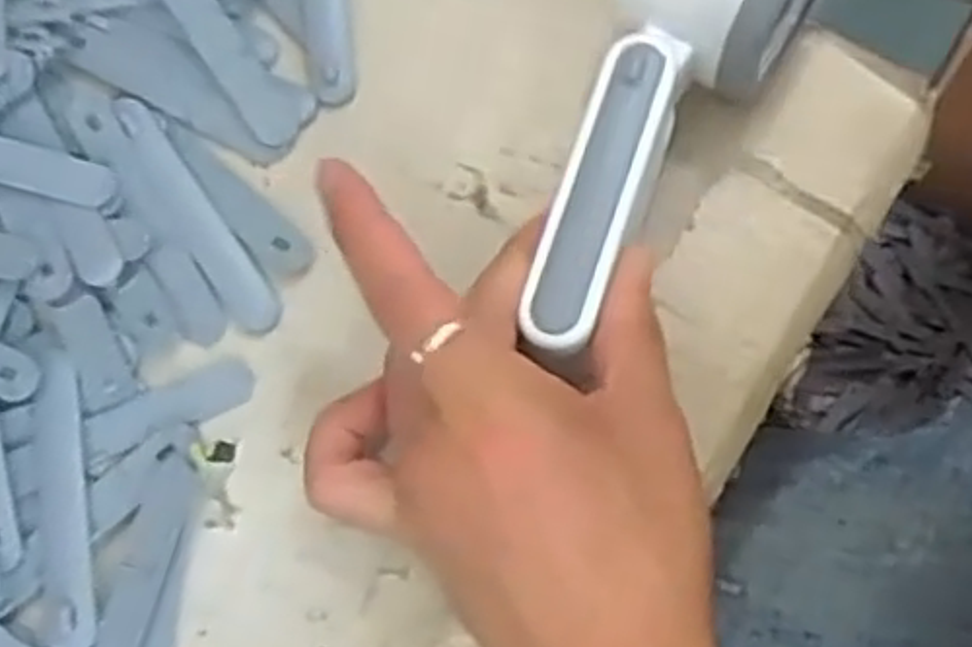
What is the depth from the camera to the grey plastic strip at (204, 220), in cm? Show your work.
Edge pixels: (115, 103), (270, 331)
Physical size across the view ≈ 9.2 cm
Size in the image = √((270 − 115)² + (331 − 103)²) = 276 px
Focal length ≈ 1140 px
Depth = focal length × physical size / size in the image = 1140 × 9.2 / 276 = 38.0 cm
